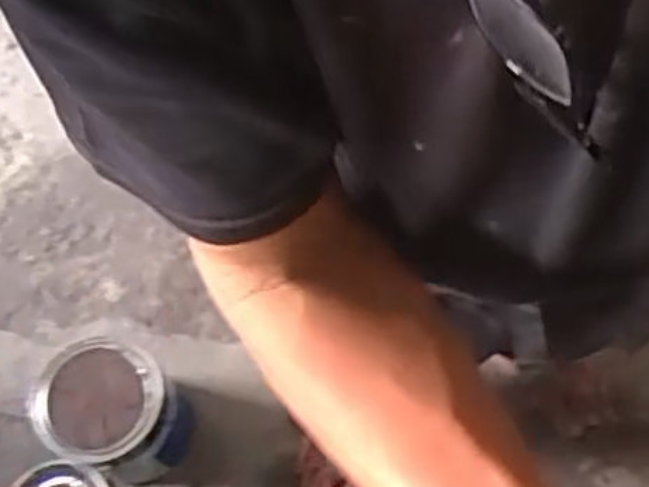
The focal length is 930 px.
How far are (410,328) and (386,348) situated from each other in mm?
13

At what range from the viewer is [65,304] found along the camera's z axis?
139.3 cm

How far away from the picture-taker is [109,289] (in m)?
1.396

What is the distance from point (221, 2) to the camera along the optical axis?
26.5 cm

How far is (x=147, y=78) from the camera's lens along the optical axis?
29.2 centimetres

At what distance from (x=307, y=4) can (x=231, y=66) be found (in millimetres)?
32

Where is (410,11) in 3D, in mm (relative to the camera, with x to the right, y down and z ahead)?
(25, -66, 270)

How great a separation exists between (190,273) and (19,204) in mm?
283

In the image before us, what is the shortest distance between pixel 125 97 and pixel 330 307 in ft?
0.423

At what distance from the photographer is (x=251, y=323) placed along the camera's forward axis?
397mm

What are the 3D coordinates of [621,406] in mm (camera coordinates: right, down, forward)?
(463, 253, 1413)

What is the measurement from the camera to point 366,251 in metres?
0.389

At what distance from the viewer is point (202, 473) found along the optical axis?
131.6 centimetres

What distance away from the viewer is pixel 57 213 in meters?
1.441

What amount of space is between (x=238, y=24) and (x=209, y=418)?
112.3 centimetres

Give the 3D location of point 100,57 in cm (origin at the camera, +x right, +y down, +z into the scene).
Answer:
(-6.6, -5.5, 28.5)

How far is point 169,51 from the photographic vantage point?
28.2 cm
